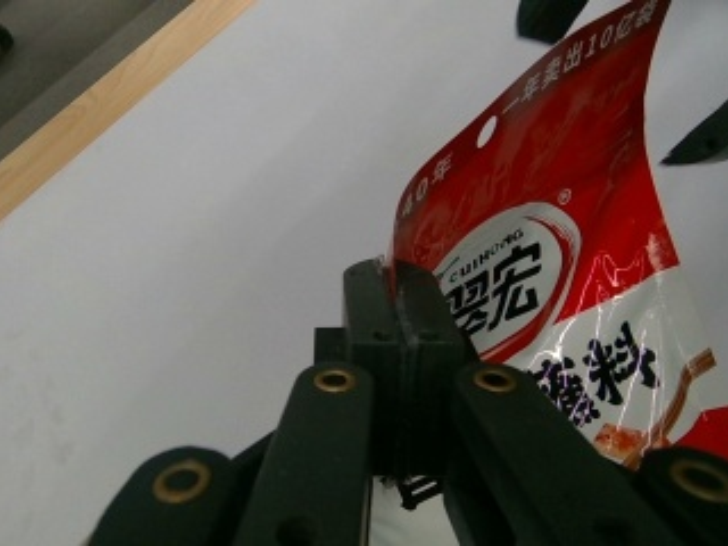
<question>Given the packet located at column 558, row 228 and pixel column 510, row 155, return the one closer to the camera.</question>
<answer>Pixel column 510, row 155.</answer>
<question>Is distance camera to pixel column 656, row 396 smaller than 10cm? Return a boolean.</question>
<answer>False</answer>
<question>Pixel column 37, row 51 is how far from the camera?</question>
<answer>146.4cm.</answer>
<question>I need to know: is pixel column 283, row 490 nearer the camera than pixel column 219, row 249 is? Return a boolean.</question>
<answer>True</answer>
<question>Tell me how far into the scene pixel column 267, row 94 sits, measured from the camera.</question>
<answer>36.7cm.</answer>
<question>Please report the distance between the lens and pixel column 601, row 126.</question>
<answer>13.9cm.</answer>
